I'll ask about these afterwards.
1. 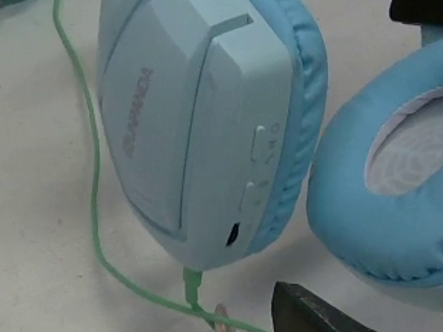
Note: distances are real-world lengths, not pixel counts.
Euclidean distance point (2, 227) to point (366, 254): 22.0 centimeters
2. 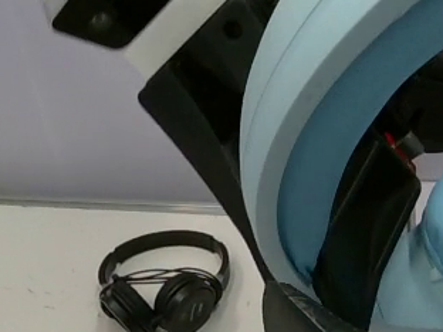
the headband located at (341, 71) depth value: 11.7 centimeters
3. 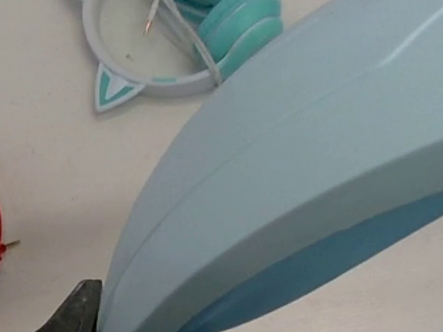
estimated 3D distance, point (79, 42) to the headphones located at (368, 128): 55.5 centimeters
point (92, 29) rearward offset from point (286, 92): 48.0 centimeters
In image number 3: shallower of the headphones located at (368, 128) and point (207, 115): the headphones located at (368, 128)
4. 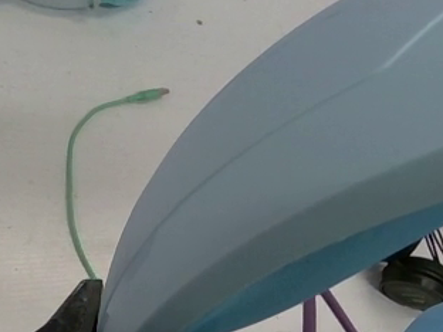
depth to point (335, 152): 6.7 centimeters
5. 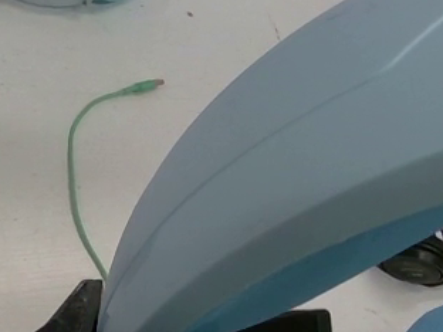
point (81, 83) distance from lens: 52.7 centimeters
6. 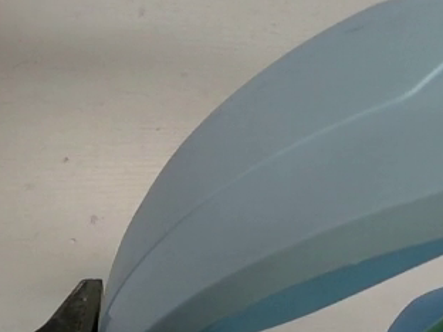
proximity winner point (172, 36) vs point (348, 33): point (348, 33)
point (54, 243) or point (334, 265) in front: point (334, 265)
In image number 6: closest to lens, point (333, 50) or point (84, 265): point (333, 50)
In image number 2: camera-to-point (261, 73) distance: 13.6 centimeters
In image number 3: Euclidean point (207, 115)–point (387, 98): 3.1 centimeters
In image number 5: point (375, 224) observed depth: 6.5 centimeters
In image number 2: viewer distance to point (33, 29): 73.8 centimeters
